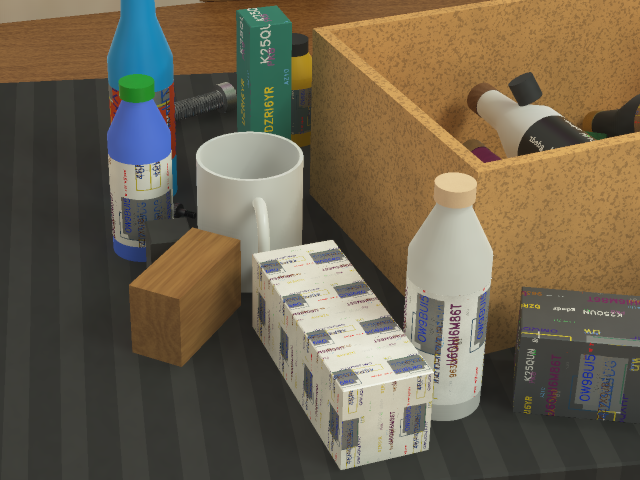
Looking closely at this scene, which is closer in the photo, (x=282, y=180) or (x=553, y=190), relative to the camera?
(x=553, y=190)

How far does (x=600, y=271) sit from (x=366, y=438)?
27.1 centimetres

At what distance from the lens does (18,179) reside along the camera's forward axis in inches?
56.52

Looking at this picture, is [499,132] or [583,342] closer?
[583,342]

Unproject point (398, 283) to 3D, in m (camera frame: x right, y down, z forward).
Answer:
(0.068, 0.037, 1.274)

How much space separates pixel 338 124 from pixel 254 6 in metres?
3.015

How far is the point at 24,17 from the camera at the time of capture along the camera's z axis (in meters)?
4.146

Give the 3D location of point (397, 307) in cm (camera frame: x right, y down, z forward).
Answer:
(6.6, 5.7, 125.3)

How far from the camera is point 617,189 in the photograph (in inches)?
46.10

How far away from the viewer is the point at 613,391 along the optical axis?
3.636 feet

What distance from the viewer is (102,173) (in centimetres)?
145.0

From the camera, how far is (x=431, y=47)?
1.387 m

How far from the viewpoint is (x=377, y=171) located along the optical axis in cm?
126.8

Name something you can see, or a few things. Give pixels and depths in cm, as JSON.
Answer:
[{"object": "bottle", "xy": [138, 166], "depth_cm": 126.0}, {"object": "mug", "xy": [251, 201], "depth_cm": 122.3}]

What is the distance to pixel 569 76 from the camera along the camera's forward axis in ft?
4.835

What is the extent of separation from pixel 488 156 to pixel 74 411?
486 mm

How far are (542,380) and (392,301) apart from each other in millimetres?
191

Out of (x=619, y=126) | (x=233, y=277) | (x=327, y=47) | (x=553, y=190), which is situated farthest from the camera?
(x=619, y=126)
